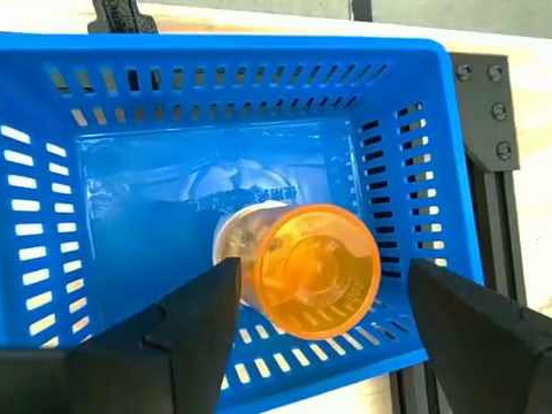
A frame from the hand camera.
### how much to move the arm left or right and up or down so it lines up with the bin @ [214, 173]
0.04m to the left, 0.01m up

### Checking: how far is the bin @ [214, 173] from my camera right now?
Roughly 0.17m

